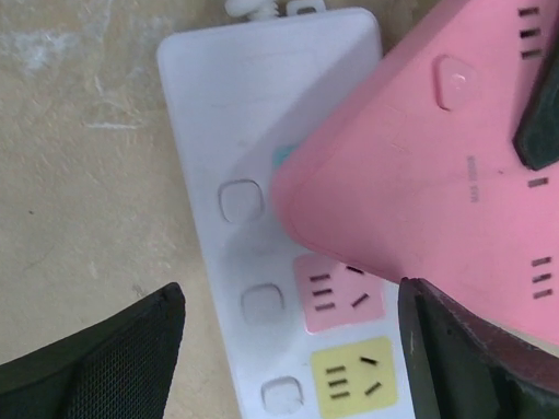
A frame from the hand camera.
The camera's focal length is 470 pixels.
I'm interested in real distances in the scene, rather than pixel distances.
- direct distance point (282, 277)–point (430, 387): 8.5 cm
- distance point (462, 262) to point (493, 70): 6.2 cm
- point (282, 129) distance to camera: 16.9 cm
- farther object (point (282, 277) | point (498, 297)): Point (282, 277)
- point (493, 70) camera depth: 13.9 cm
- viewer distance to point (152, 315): 11.9 cm
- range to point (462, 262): 15.3 cm
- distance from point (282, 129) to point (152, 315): 8.1 cm
